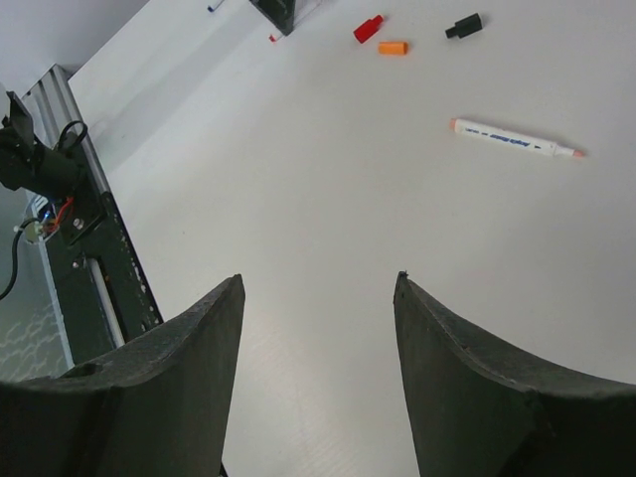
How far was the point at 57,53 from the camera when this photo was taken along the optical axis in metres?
0.767

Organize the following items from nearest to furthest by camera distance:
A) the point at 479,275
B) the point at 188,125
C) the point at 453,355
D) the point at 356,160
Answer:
the point at 453,355 → the point at 479,275 → the point at 356,160 → the point at 188,125

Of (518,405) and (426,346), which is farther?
(426,346)

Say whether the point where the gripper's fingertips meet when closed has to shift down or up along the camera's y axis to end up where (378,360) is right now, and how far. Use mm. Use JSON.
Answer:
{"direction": "down", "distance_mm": 82}

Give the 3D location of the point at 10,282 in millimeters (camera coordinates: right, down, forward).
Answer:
(-423, 61, 588)

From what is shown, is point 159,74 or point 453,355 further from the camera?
point 159,74

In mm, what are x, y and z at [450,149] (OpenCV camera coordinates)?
(120, -80, 386)

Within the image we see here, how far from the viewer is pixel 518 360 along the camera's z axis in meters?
0.081

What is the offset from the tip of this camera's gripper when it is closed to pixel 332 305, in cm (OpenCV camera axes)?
(1.2, 4.3, 23.3)

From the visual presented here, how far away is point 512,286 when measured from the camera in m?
0.324

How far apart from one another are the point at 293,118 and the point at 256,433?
1.064 ft

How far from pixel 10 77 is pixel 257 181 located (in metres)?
0.601

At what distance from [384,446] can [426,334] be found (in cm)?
26.0

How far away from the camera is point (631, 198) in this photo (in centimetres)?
31.0

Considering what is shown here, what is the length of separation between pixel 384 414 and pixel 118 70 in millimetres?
647

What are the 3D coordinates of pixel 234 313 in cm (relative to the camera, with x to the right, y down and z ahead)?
(-2.6, 2.3, 13.2)

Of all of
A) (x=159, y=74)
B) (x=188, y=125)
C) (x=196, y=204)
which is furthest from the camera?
(x=159, y=74)

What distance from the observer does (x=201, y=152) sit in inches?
20.82

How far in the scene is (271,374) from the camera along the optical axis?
385 mm

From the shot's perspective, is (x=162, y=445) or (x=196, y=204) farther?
(x=196, y=204)

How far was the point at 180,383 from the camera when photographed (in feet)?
0.270

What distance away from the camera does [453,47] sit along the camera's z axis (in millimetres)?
423

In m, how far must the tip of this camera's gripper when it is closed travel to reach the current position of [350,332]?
0.228

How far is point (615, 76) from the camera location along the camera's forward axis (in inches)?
13.61

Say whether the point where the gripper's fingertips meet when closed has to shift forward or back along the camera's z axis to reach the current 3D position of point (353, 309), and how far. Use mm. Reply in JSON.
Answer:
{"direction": "forward", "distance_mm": 223}

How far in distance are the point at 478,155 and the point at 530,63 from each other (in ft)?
0.331

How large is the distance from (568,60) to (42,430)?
44.3cm
